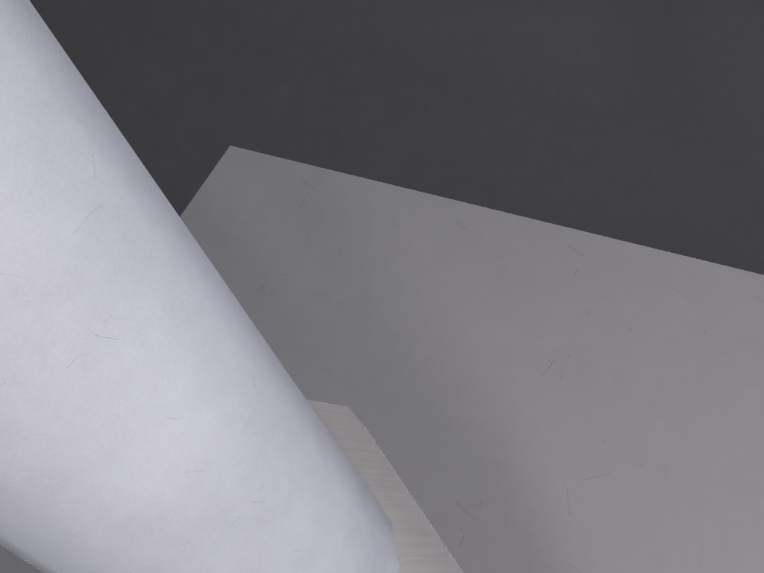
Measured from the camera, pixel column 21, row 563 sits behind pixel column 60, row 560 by 349 millimetres.
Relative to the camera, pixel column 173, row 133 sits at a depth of 1727 millimetres.
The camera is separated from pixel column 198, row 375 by 238 millimetres.
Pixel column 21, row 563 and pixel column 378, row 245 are 286 millimetres apart.
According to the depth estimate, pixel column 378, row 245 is 716 millimetres from the camera.
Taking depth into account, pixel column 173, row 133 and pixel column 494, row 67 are 511 millimetres apart.
